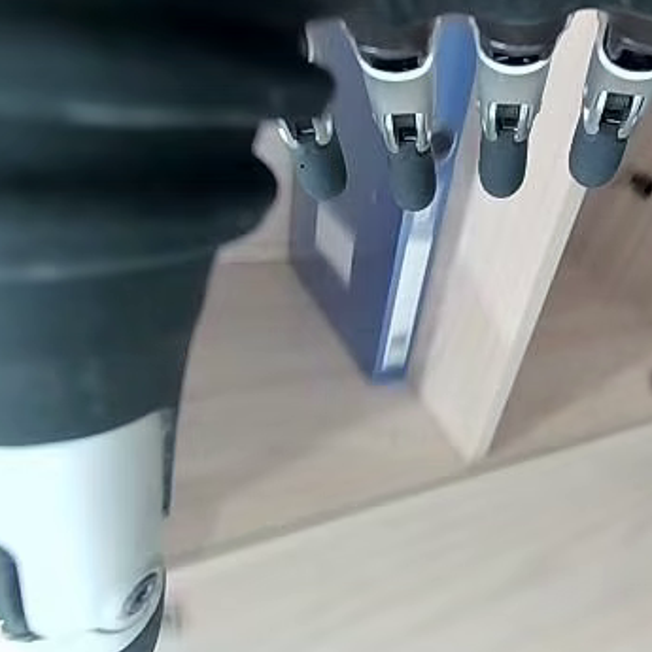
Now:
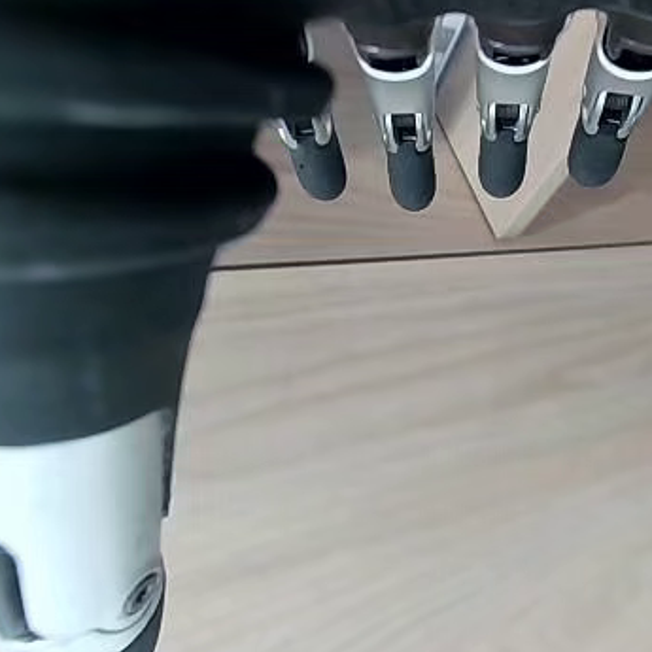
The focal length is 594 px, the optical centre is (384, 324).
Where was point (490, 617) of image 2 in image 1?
out of view
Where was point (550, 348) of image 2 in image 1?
[531, 546]
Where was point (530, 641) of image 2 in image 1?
out of view
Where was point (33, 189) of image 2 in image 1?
on the gripper
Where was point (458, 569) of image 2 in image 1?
out of view
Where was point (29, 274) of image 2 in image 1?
on the gripper
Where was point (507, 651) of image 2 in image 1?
out of view
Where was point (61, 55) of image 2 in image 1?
on the gripper
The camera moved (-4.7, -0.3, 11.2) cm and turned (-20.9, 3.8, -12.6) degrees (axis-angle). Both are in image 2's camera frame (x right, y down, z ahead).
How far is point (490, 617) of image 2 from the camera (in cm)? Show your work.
Same point in image 1: out of view, so can't triangulate
Estimated depth ~ 31.8 cm
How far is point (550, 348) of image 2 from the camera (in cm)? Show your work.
Same point in image 1: (531, 546)
Lens distortion: small
Corrected for the turn = (531, 546) rotated by (20.9, -3.8, 12.6) degrees = (456, 340)
Shift in x = 456 - 550 = -94 px
Pixels from centre = 456 - 384 = 72 px
Depth = (focal length * move right - pixels from centre * move ahead) / shift = (594 * (-4.7) - 72 * 11.2) / (-94) = (-2791.8 - 806.4) / (-94) = -3598.2 / (-94) = 38.3 cm
